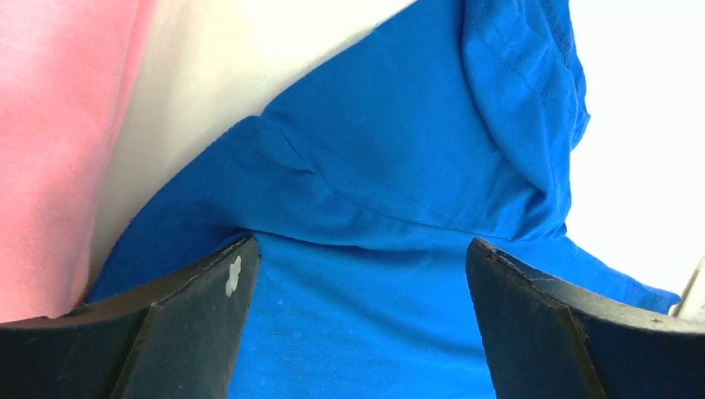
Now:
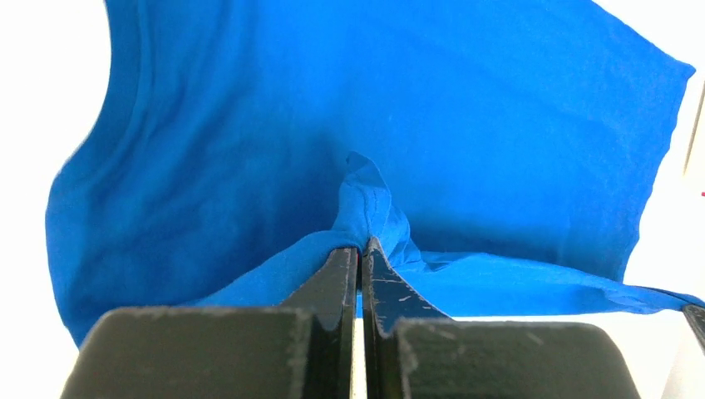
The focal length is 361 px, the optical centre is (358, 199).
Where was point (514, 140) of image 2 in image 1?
out of view
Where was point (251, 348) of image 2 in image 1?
on the gripper
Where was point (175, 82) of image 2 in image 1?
out of view
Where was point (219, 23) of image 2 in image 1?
out of view
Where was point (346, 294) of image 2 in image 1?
on the gripper
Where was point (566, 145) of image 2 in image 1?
out of view
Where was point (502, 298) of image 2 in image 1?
out of view
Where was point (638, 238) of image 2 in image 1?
out of view
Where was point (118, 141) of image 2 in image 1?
out of view
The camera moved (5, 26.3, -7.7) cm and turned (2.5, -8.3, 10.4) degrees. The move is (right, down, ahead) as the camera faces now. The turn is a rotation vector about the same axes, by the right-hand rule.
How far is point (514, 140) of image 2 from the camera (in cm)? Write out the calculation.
In image 1: out of view, so can't triangulate
Depth ≈ 37.7 cm
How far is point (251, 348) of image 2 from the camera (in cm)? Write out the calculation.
In image 1: it moves with the camera, so can't triangulate
Depth ≈ 3.2 cm
